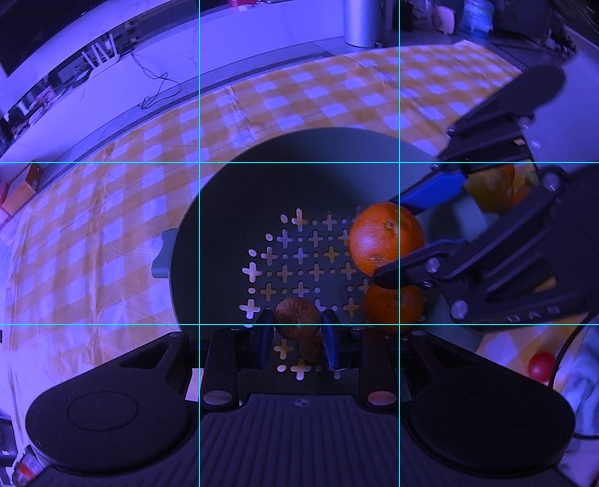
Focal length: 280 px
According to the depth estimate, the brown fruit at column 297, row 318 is 5.9 in from the camera.
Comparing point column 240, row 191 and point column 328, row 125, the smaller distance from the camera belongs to point column 240, row 191.
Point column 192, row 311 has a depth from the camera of 6.1 in.
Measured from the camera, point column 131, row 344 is 8.4 in away.
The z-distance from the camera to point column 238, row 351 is 4.0 in.
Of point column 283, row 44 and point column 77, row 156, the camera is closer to point column 77, row 156.
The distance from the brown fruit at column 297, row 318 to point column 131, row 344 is 6.9 in.
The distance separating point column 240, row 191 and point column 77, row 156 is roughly 61.3 in.
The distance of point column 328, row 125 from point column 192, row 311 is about 10.6 in.
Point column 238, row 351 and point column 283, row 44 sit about 67.9 in from each other.
